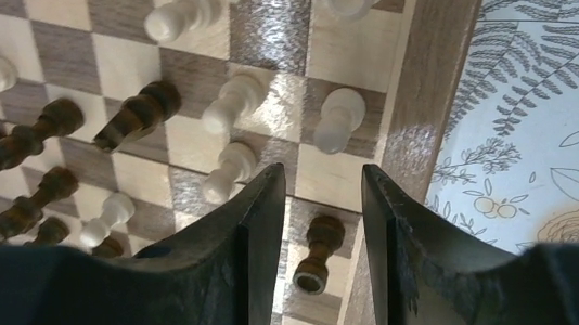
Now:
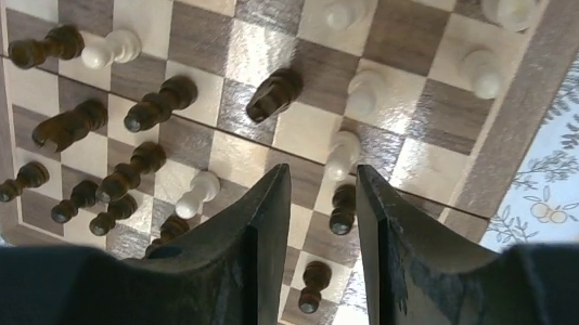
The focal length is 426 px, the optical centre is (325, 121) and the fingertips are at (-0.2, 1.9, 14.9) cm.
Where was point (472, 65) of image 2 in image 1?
[351, 57]
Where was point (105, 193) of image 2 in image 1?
out of view
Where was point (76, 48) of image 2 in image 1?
out of view
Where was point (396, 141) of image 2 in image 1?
[289, 148]
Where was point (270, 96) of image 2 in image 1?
[113, 124]
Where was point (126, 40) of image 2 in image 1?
out of view
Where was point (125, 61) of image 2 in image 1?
[0, 89]
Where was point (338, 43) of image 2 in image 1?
[202, 48]
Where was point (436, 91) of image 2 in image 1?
[319, 91]
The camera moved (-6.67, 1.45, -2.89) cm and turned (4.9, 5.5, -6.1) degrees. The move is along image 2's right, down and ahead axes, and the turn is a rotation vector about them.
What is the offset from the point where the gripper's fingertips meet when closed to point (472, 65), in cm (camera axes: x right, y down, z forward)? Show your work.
Match in image 1: (351, 57)
Lens distortion: small
Corrected for the turn = (351, 57) rotated by (-4.9, -5.5, 6.1) degrees = (315, 95)
Disparity in x = 315 - 472 = -157 px
Pixels from centre = 315 - 325 = -10 px
Depth = (focal length * move right - pixels from centre * move ahead) / disparity = (426 * (-6.67) - (-10) * (-2.89)) / (-157) = (-2841.42 - 28.9) / (-157) = -2870.32 / (-157) = 18.3 cm
Right of the camera = (x - centre x) * depth / focal length = (472 - 325) * 18.3 / 426 = 6.3 cm
Down from the camera = (y - centre y) * depth / focal length = (65 - 121) * 18.3 / 426 = -2.4 cm
Offset = (right, down, depth) - fingertips = (6.3, -2.4, 18.3) - (-0.2, 1.9, 14.9) = (6.5, -4.3, 3.4) cm
Between the fingers? no
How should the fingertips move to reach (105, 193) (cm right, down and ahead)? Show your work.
Match in image 1: out of view, so can't triangulate
Estimated depth: about 19.7 cm
Right of the camera = (x - centre x) * depth / focal length = (105 - 325) * 19.7 / 426 = -10.2 cm
Down from the camera = (y - centre y) * depth / focal length = (193 - 121) * 19.7 / 426 = 3.3 cm
Offset = (right, down, depth) - fingertips = (-10.2, 3.3, 19.7) - (-0.2, 1.9, 14.9) = (-10.0, 1.4, 4.8) cm
Between the fingers? no
